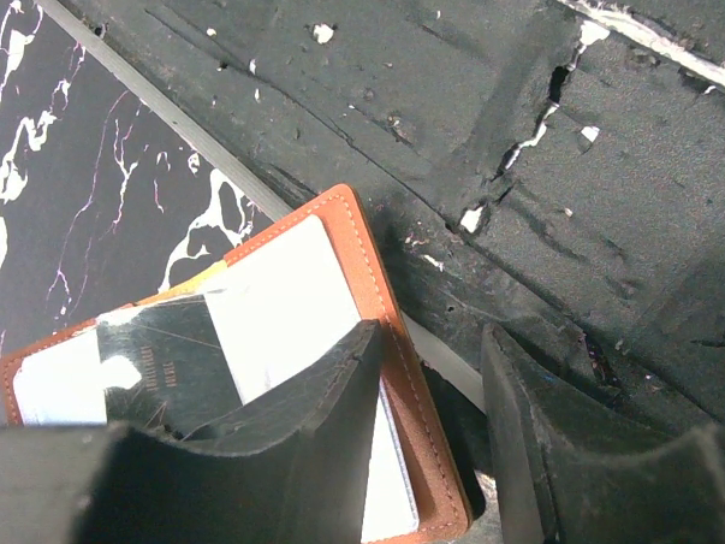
you're the gripper. is the brown leather cover at (441, 502) less than 2 cm from your fingertips? Nope.
